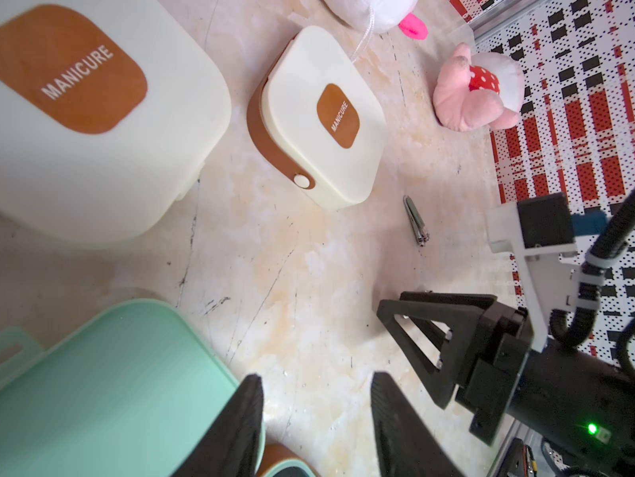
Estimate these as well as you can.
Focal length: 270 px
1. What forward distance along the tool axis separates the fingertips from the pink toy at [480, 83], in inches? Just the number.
12.9
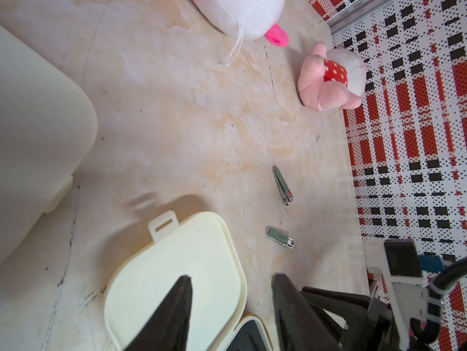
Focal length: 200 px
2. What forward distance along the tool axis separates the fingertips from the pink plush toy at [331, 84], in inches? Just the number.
10.6
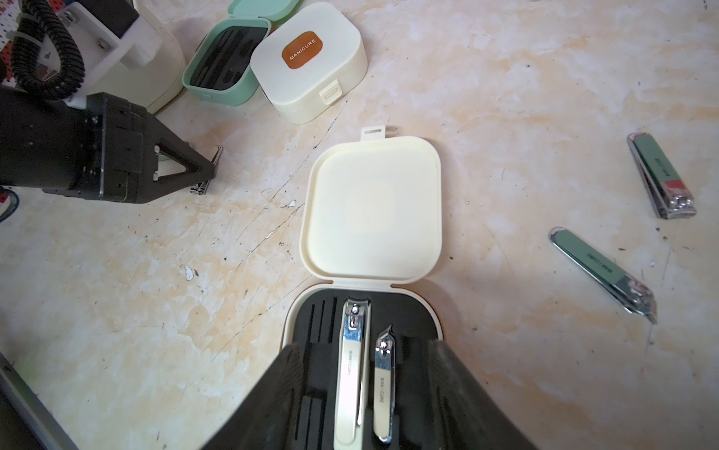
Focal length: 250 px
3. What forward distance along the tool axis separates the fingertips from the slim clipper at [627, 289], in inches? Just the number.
2.0
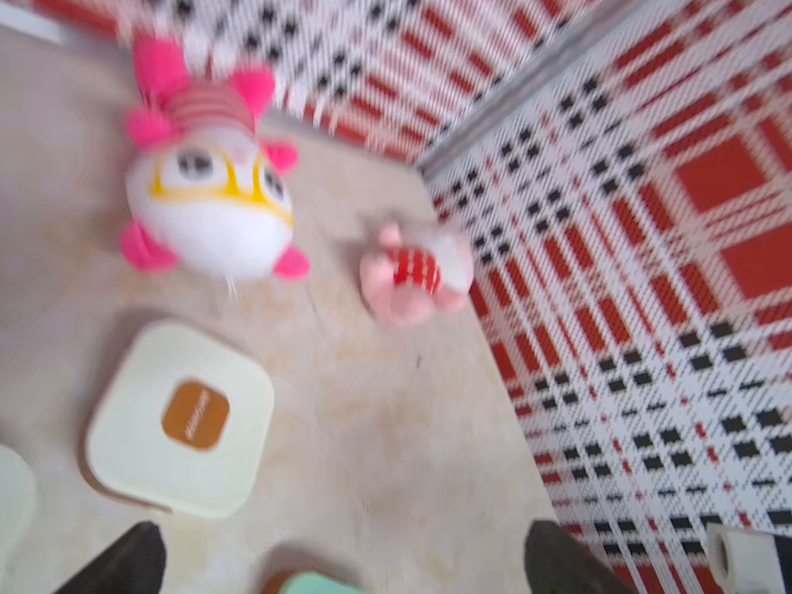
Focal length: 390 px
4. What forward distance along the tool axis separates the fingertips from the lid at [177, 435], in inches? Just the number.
4.9
